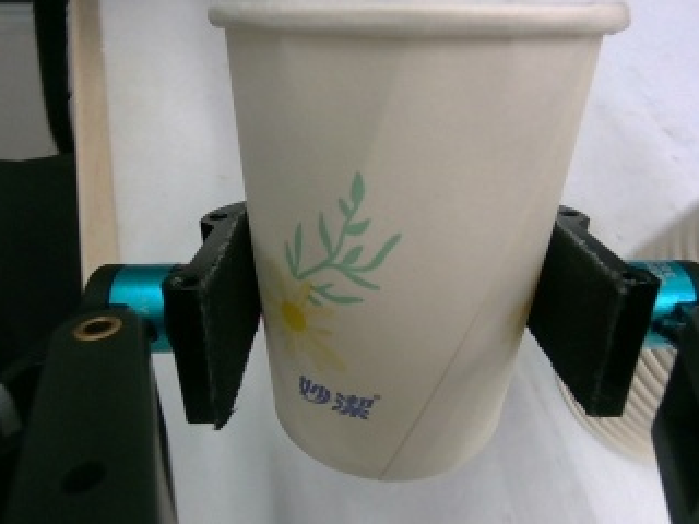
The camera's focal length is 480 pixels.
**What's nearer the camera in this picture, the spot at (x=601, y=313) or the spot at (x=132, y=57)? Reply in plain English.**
The spot at (x=601, y=313) is closer.

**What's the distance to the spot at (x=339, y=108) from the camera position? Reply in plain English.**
2.5 inches from the camera.

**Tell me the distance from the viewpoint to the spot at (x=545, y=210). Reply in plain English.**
3.0 inches.

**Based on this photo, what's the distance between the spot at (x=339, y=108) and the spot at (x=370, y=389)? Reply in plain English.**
Best guess: 1.9 inches.

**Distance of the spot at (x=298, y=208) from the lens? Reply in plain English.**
2.9 inches.

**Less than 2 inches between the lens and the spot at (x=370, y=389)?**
No

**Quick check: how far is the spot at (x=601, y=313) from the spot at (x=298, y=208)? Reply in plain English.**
roughly 2.0 inches

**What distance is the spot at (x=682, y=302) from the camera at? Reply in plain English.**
About 3.0 inches from the camera.

